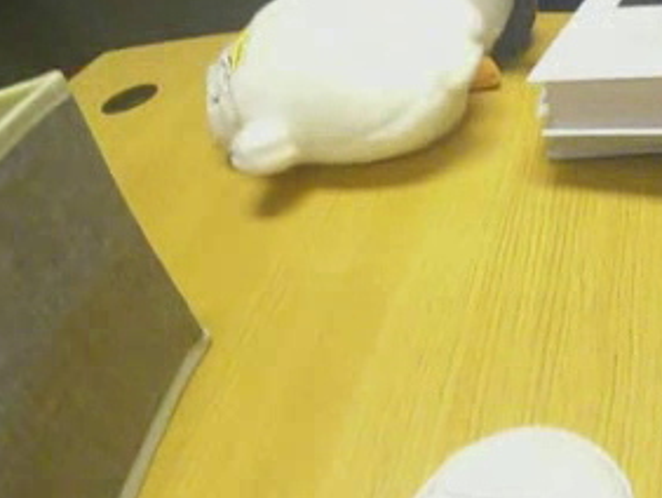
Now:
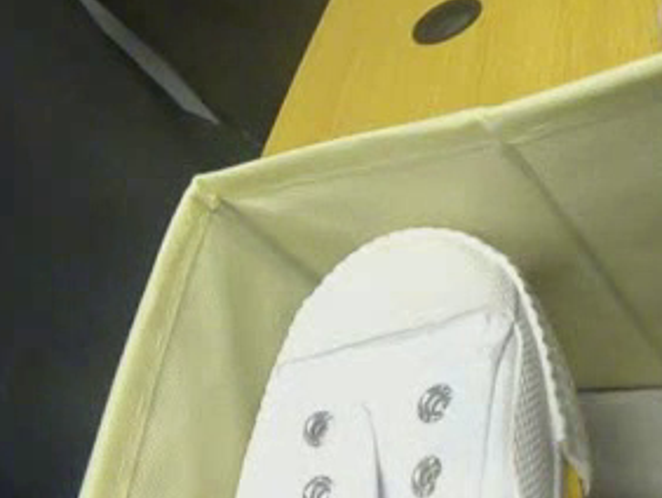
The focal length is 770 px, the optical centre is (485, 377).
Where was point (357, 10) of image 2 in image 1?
[94, 76]
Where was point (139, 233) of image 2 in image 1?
out of view
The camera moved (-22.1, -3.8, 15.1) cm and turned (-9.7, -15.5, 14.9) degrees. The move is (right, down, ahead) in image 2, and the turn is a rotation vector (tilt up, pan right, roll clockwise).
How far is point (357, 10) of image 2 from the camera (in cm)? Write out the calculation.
Match in image 1: (94, 76)
Lens distortion: too large to triangulate
Estimated depth ≈ 57.4 cm
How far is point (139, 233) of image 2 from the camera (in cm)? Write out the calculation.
Match in image 1: out of view, so can't triangulate
Estimated depth ≈ 78.2 cm
